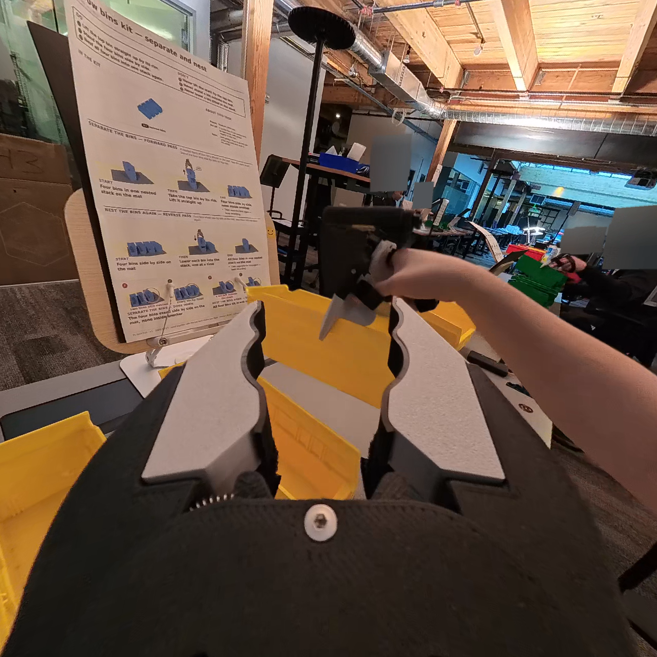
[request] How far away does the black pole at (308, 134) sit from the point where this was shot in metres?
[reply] 1.903 m.
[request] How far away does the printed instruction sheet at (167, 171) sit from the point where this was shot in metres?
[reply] 0.433 m.
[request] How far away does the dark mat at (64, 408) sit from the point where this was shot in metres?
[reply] 0.460 m.
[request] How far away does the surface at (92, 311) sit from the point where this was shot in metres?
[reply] 0.387 m.
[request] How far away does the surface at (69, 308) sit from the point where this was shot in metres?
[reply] 1.933 m.
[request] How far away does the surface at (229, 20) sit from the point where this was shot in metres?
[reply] 3.156 m.
